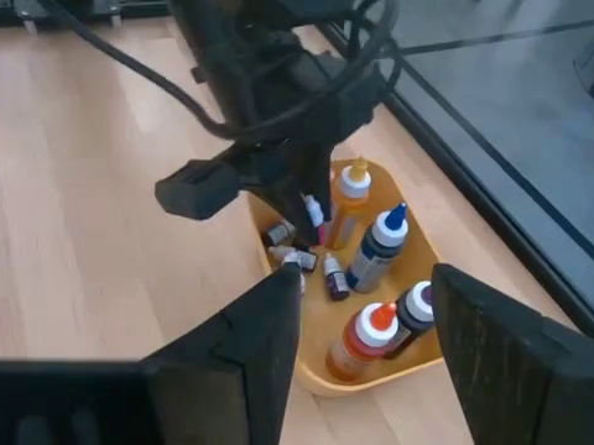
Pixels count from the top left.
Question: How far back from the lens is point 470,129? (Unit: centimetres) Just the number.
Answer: 208.1

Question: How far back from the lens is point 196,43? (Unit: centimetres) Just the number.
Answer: 24.4

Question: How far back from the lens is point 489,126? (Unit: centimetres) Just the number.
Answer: 212.2

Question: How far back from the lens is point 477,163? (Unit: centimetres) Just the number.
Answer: 191.9

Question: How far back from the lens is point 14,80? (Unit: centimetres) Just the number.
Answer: 50.3

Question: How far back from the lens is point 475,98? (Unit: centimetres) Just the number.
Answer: 226.5

